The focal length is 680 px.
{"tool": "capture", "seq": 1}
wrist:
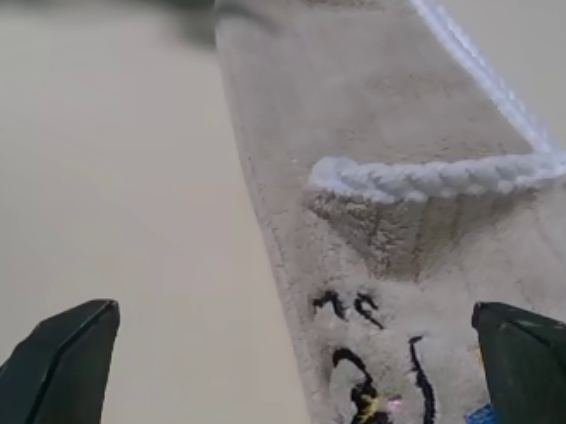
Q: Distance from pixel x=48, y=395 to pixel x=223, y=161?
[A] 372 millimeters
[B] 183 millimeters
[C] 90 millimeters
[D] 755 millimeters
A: B
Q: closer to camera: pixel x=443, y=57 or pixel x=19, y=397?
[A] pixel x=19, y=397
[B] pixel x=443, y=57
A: A
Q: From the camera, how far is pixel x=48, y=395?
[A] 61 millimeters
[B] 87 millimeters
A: B
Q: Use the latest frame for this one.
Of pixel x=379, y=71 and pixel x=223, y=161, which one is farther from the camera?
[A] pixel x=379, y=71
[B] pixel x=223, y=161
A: A
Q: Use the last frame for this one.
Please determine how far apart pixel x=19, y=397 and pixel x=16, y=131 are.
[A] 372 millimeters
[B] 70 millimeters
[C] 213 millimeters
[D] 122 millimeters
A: C
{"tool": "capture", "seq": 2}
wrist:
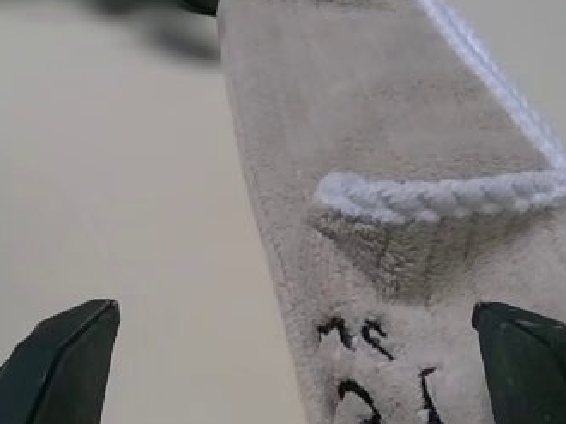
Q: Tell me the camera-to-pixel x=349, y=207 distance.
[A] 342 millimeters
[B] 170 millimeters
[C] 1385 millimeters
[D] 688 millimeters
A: B
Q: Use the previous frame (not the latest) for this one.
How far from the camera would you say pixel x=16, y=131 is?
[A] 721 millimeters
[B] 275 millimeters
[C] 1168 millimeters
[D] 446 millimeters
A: B
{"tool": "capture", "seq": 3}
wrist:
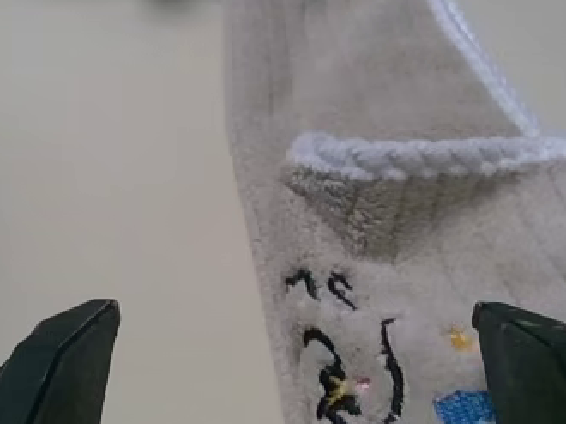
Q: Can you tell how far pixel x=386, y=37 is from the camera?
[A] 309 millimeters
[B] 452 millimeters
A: A
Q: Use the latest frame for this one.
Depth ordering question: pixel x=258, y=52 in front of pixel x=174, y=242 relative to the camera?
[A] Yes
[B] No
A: B
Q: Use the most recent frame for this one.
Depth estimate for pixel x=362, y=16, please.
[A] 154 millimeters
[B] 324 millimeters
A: B
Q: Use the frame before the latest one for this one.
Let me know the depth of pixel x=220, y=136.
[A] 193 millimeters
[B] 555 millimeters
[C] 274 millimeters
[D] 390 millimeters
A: C
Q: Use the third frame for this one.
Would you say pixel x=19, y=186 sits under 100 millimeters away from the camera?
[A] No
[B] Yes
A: A
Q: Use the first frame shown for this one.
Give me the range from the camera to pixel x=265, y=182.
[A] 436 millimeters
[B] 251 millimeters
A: B
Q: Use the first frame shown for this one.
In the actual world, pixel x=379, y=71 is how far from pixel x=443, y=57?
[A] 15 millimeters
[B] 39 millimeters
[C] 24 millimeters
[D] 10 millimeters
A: B
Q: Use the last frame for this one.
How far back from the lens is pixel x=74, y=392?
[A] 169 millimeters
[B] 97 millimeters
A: B
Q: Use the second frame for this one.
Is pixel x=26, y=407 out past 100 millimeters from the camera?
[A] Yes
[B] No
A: B
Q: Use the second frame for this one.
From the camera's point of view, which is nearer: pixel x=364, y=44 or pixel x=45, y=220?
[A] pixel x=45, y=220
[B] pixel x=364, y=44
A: A
